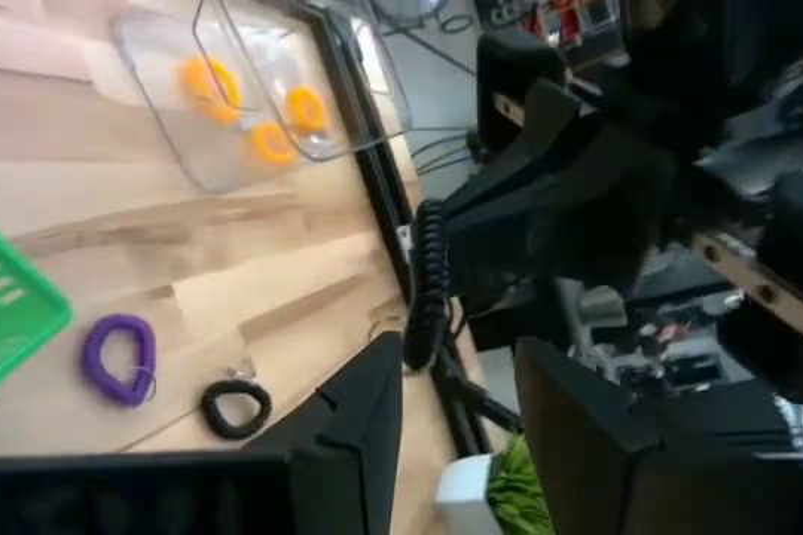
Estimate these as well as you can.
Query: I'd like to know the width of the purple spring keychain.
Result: 1.6 inches
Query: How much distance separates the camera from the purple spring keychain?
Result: 11.0 inches
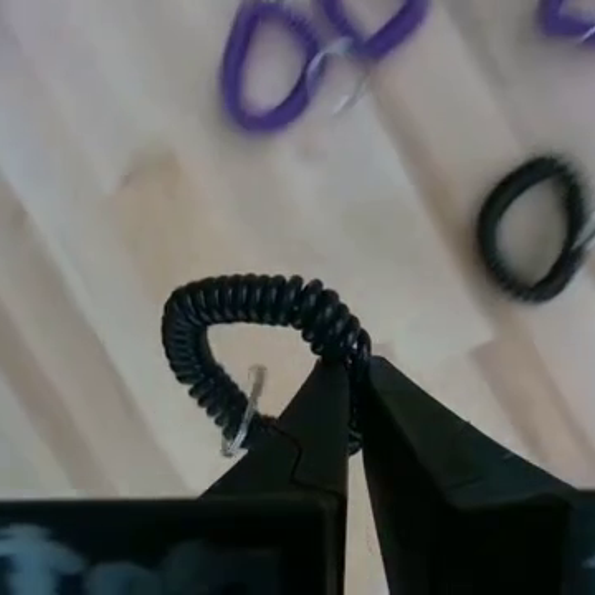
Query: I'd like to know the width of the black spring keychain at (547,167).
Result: 1.9 inches
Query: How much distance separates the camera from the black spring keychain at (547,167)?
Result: 8.1 inches
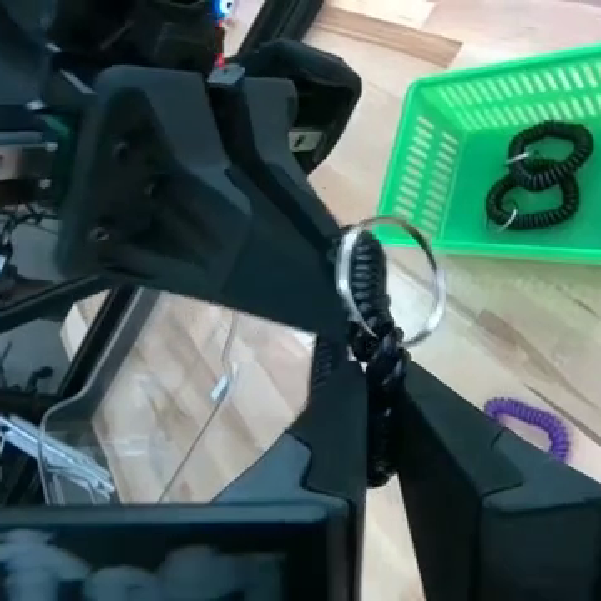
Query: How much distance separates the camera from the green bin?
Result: 11.7 inches
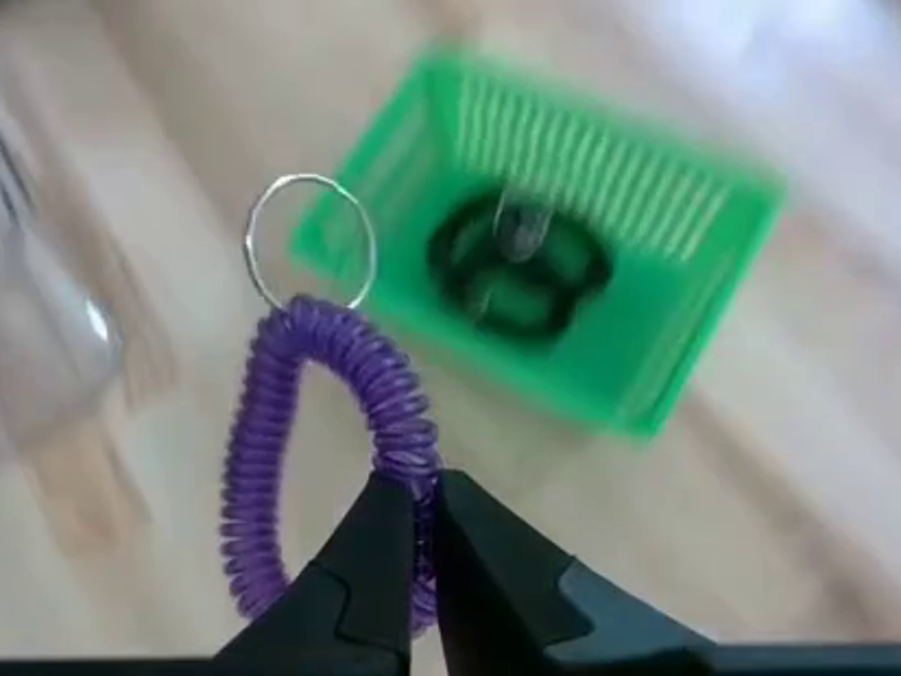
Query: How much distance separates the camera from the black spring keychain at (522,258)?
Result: 12.1 inches
